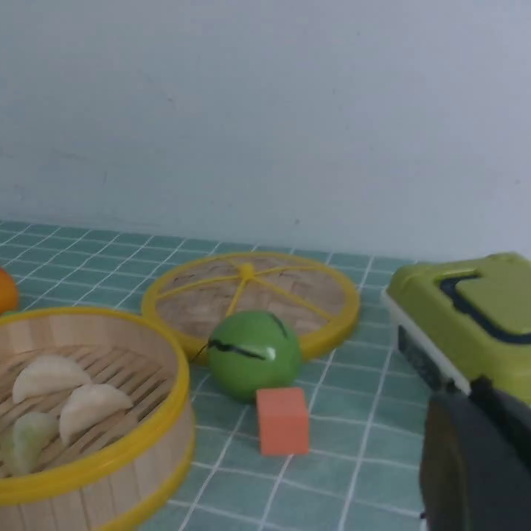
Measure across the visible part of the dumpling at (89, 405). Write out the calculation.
Real size ≈ 5.1 cm
Endpoints: (59, 424), (118, 389)
Size in pixels = sqrt((118 - 59)^2 + (424 - 389)^2) = 69 px
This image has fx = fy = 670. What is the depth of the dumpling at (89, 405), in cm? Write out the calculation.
Depth = focal length * real size / size in pixels = 670 * 5.1 / 69 = 49.5 cm
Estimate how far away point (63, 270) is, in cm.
82.7
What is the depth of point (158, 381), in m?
0.542
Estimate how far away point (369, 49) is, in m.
0.694
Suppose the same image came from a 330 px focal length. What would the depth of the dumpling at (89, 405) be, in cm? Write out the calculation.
Depth = focal length * real size / size in pixels = 330 * 5.1 / 69 = 24.4 cm
